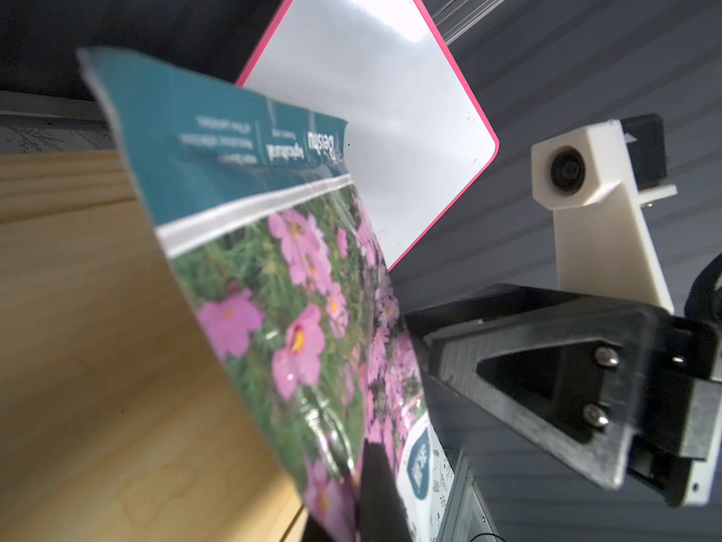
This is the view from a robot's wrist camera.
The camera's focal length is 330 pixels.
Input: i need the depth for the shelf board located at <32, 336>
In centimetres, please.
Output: The camera is 9.4 cm from the shelf board located at <32, 336>.
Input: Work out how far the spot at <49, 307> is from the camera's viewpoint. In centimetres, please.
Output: Roughly 9.9 cm.
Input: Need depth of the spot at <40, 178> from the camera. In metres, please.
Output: Somewhere near 0.105 m.
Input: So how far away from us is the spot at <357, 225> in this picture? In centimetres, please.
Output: Estimated at 13.8 cm.
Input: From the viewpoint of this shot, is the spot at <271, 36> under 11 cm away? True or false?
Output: false
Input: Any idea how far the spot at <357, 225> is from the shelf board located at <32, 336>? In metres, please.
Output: About 0.111 m.
